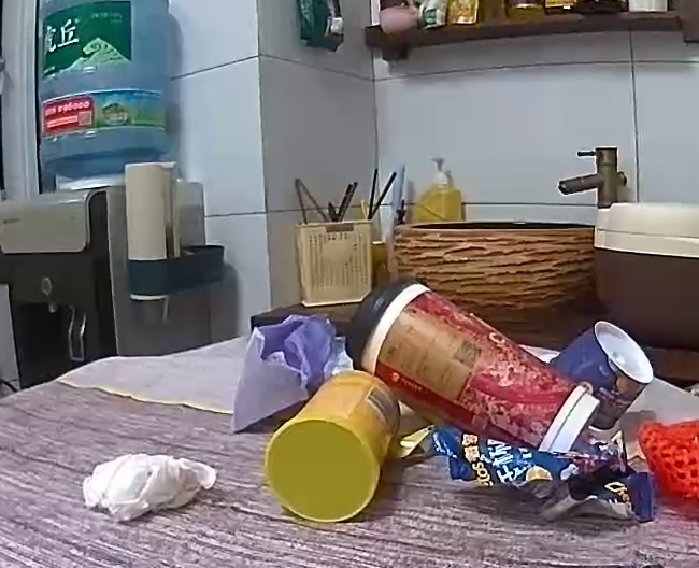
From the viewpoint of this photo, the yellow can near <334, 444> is 37.8 centimetres away.
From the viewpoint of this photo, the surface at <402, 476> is 44.6 centimetres away.
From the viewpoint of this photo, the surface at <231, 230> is 125.4 centimetres away.
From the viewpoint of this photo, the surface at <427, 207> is 137.9 centimetres away.
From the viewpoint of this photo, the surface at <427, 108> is 143.2 centimetres away.
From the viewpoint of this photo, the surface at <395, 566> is 33.0 centimetres away.
